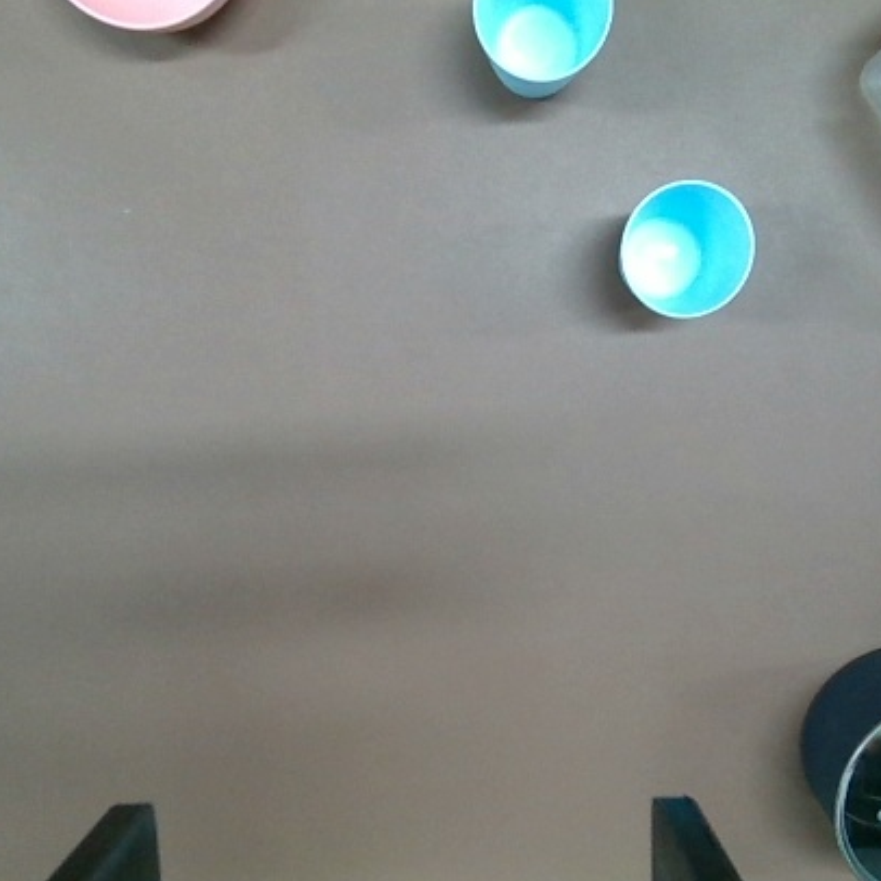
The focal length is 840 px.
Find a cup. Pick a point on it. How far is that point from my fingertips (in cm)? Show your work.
Where the fingertips would meet: pixel (408, 810), depth ≈ 16.4 cm
Cup: pixel (541, 29), depth ≈ 52.6 cm
Forward = object depth − fingertip depth = 52.6 − 16.4 = 36.2 cm
Right of the fingertips ≈ 6.0 cm
Down from the fingertips ≈ -36.0 cm
Total distance = √(forward² + right² + down²) = √(36.2² + 6.0² + (-36.0)²) = 51.4 cm
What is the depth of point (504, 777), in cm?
65.0
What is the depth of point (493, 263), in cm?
56.9
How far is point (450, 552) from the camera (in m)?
0.613
